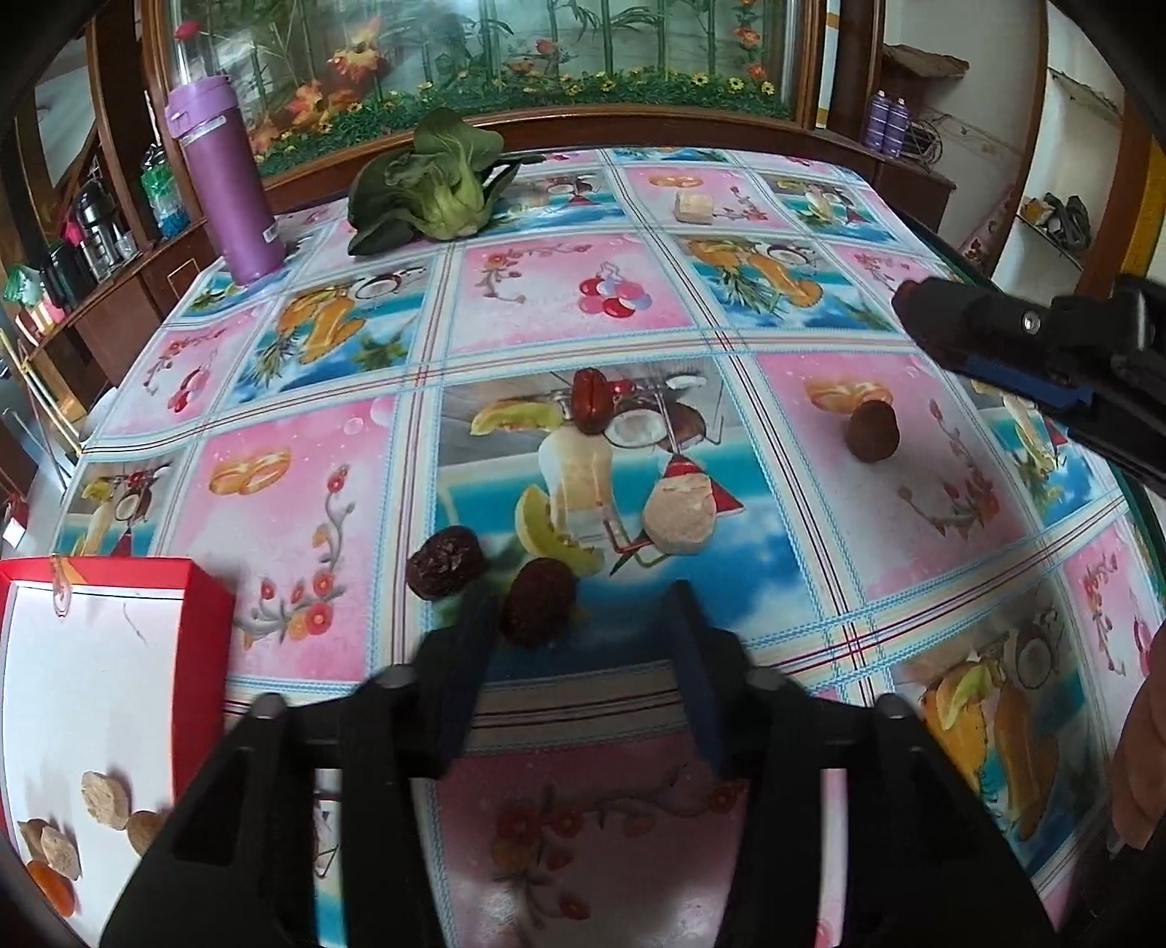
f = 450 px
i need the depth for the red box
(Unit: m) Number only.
0.11
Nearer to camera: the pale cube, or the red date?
red date
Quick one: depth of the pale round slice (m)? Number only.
0.14
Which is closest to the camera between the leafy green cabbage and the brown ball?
brown ball
